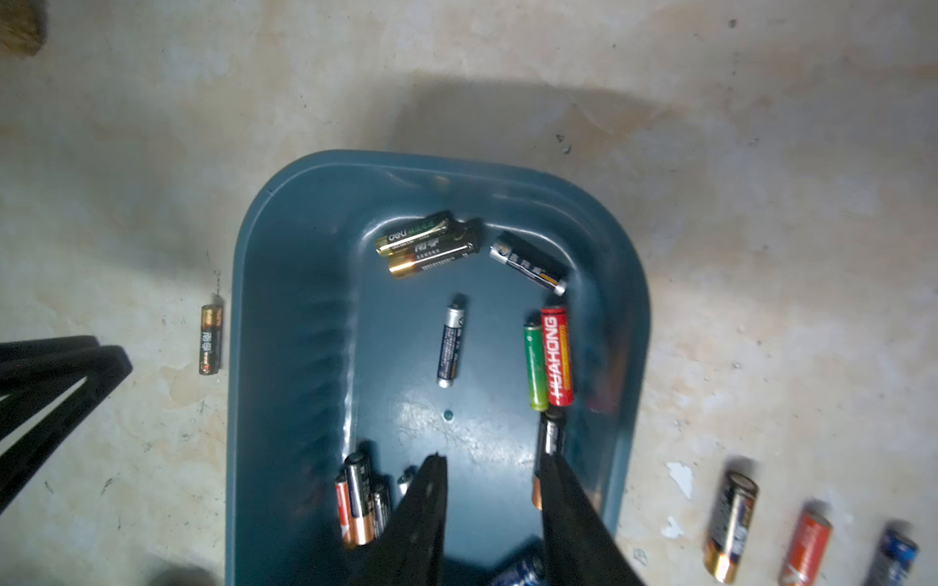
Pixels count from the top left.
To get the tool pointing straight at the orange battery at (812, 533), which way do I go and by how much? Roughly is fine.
right 0.16 m; down 0.08 m

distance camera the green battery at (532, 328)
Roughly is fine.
about 0.17 m

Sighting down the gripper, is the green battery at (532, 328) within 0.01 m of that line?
nope

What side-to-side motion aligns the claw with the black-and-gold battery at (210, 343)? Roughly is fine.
left 0.18 m

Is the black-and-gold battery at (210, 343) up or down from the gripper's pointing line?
down

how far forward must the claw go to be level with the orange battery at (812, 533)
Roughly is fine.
about 0.03 m

